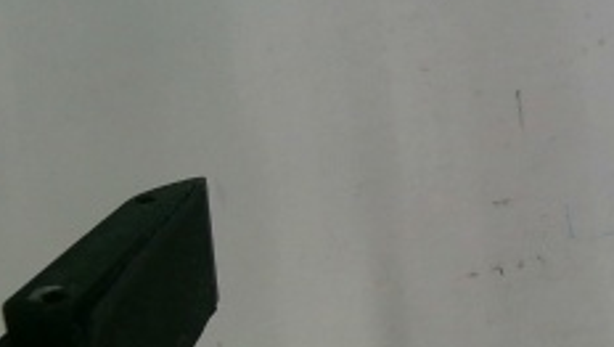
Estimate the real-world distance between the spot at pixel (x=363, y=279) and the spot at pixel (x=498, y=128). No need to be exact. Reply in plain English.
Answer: The segment joining the spot at pixel (x=363, y=279) and the spot at pixel (x=498, y=128) has a length of 82 mm.
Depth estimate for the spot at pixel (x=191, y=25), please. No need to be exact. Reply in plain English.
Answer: From the viewpoint of this photo, the spot at pixel (x=191, y=25) is 233 mm away.
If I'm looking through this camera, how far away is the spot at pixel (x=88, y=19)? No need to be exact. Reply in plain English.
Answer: From the lens, the spot at pixel (x=88, y=19) is about 235 mm away.
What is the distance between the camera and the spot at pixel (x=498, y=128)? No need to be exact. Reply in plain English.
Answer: From the lens, the spot at pixel (x=498, y=128) is about 228 mm away.
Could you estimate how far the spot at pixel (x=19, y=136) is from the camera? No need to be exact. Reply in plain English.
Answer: Looking through the camera, the spot at pixel (x=19, y=136) is about 236 mm away.
